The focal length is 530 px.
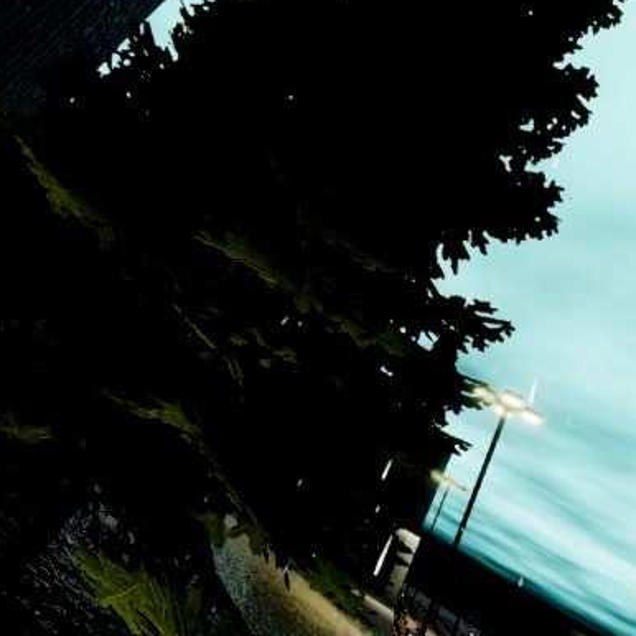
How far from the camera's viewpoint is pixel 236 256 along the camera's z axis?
191 inches

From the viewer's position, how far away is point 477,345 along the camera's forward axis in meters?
6.58

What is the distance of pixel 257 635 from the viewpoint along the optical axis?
10.1 meters

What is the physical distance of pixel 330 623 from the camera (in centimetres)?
1739

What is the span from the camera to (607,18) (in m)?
9.21

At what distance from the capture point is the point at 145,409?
4.42m

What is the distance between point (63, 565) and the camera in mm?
6572
